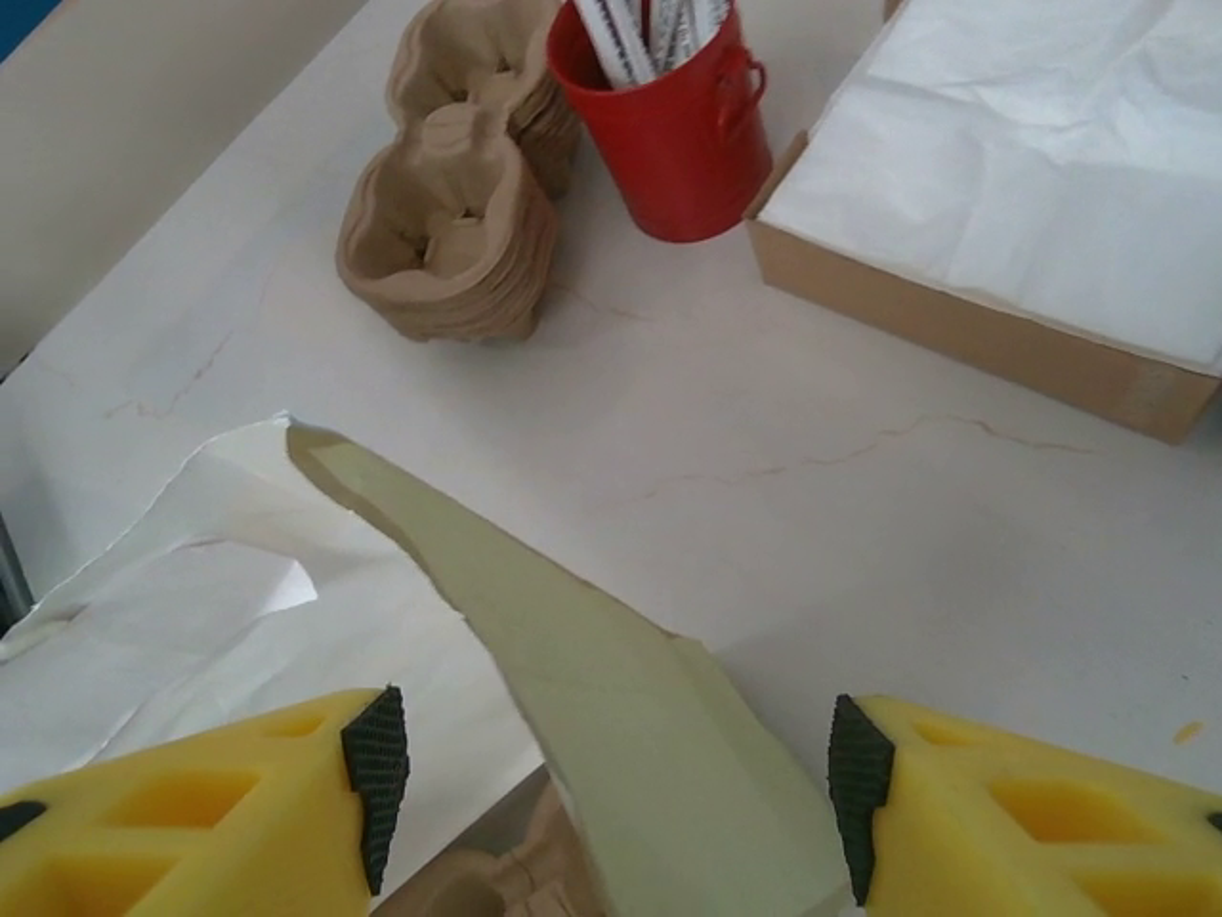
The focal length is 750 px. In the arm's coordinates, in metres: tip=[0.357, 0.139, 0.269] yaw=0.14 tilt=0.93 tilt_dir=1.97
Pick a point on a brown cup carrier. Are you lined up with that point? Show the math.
Brown cup carrier: pixel (447, 237)
Spot straight below the gripper: (813, 773)
Error right in the picture ≈ -0.174 m
Error up in the picture ≈ 0.290 m
Picture right, in the arm's axes = (cos(yaw), sin(yaw)) = (cos(0.14), sin(0.14)) = (0.990, 0.140)
Picture up, in the arm's axes = (-sin(yaw), cos(yaw)) = (-0.140, 0.990)
Move = error right × picture right + error up × picture up = -0.174 × (0.990, 0.140) + 0.290 × (-0.140, 0.990) = (-0.213, 0.263) m
Target = tip + move = (0.357, 0.139) + (-0.213, 0.263) = (0.144, 0.402) m
Length of the move = √((-0.213)² + 0.263²) = 0.338 m
Lined up (within 0.02 m)? 0.338 ≥ 0.02, so no
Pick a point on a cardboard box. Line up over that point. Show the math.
Cardboard box: pixel (1152, 396)
Spot straight below the gripper: (813, 773)
Error right in the picture ≈ 0.147 m
Error up in the picture ≈ 0.136 m
Picture right, in the arm's axes = (cos(yaw), sin(yaw)) = (cos(0.14), sin(0.14)) = (0.990, 0.140)
Picture up, in the arm's axes = (-sin(yaw), cos(yaw)) = (-0.140, 0.990)
Move = error right × picture right + error up × picture up = 0.147 × (0.990, 0.140) + 0.136 × (-0.140, 0.990) = (0.126, 0.155) m
Target = tip + move = (0.357, 0.139) + (0.126, 0.155) = (0.483, 0.294) m
Length of the move = √(0.126² + 0.155²) = 0.200 m
Lined up already (within 0.02 m)? 0.200 ≥ 0.02, so no
